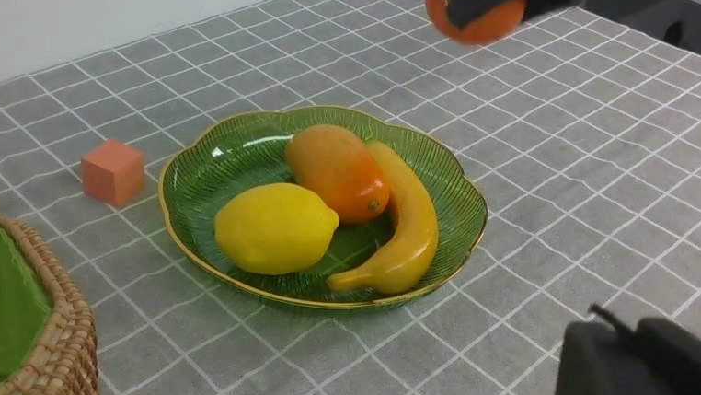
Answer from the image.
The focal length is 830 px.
<question>As seen in the photo, which lies farther from the camera: the basket near x=64, y=344 or the spot at pixel x=348, y=280?
A: the basket near x=64, y=344
B: the spot at pixel x=348, y=280</question>
<answer>B</answer>
<question>Need to know the nearer one: the spot at pixel x=632, y=151 or the spot at pixel x=23, y=213.
A: the spot at pixel x=632, y=151
B: the spot at pixel x=23, y=213</question>
<answer>B</answer>
<question>How far away from the viewer does the spot at pixel x=591, y=29 sit?
A: 101 centimetres
B: 54 centimetres</question>
<answer>A</answer>
